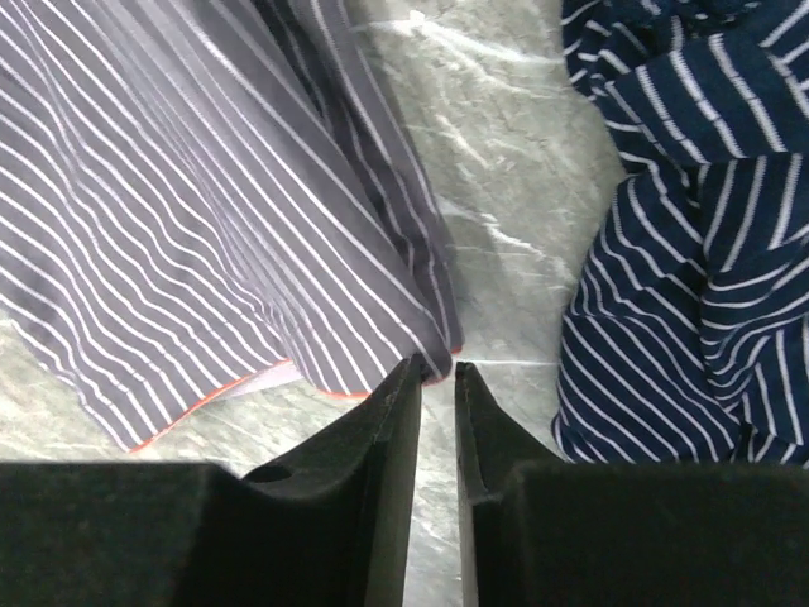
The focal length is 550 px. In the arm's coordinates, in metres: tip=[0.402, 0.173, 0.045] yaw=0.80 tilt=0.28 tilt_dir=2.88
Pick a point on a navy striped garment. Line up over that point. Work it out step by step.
Navy striped garment: at (775, 310)
Where the gripper would land: (448, 318)
Gap right in the image ~ 0.084 m
Gap up in the image ~ 0.021 m
Image right, in the arm's axes = (cos(yaw), sin(yaw)) = (cos(0.80), sin(0.80)) = (0.697, 0.717)
Image up, in the arm's axes = (-sin(yaw), cos(yaw)) = (-0.717, 0.697)
Move = gap right * image right + gap up * image up = 0.084 * (0.697, 0.717) + 0.021 * (-0.717, 0.697) = (0.043, 0.075) m
Target = tip + move = (0.402, 0.173) + (0.043, 0.075) = (0.445, 0.248) m
Distance to move = sqrt(0.043**2 + 0.075**2) = 0.086 m
Lined up before moving (within 0.02 m)? 0.086 >= 0.02, so no
